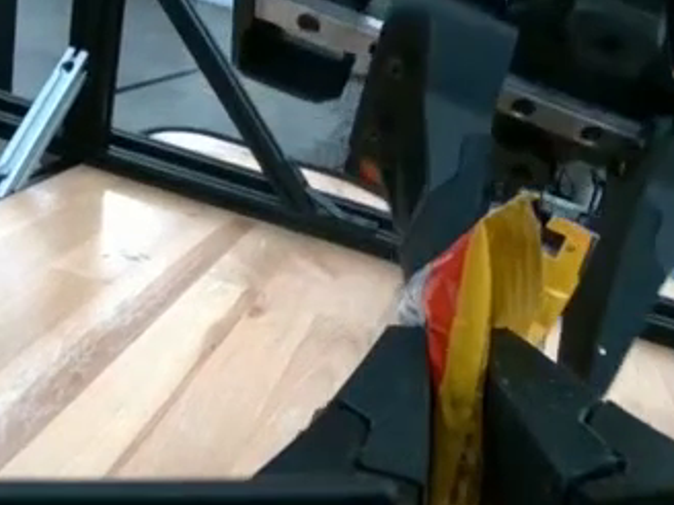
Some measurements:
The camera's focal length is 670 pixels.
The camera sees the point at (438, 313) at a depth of 89 millimetres.
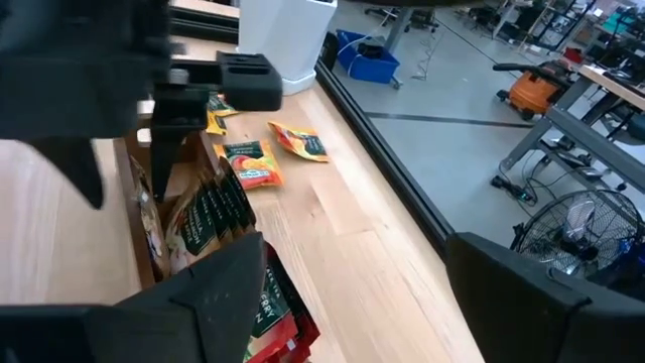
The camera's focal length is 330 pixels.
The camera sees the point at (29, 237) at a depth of 236 millimetres.
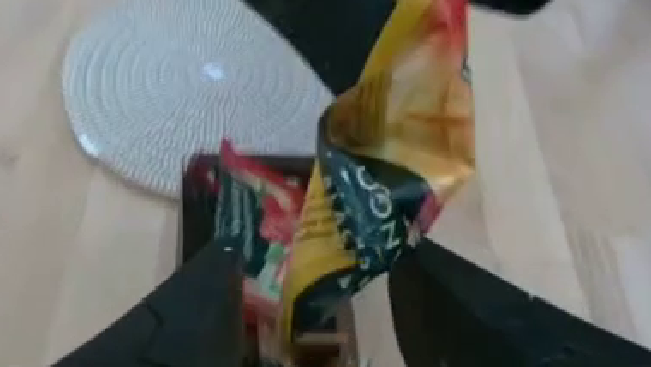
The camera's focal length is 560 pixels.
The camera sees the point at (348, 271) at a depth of 94 millimetres.
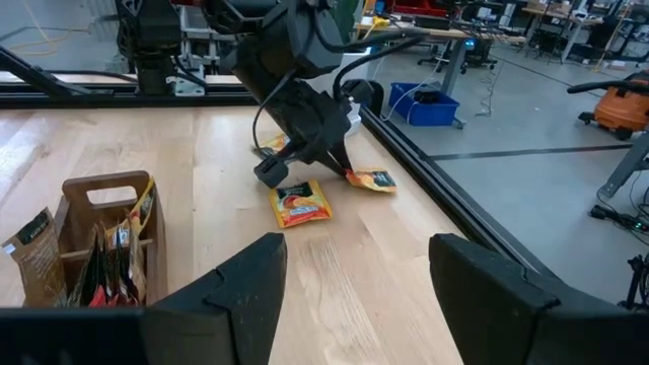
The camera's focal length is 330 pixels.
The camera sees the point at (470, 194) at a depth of 1998 millimetres.
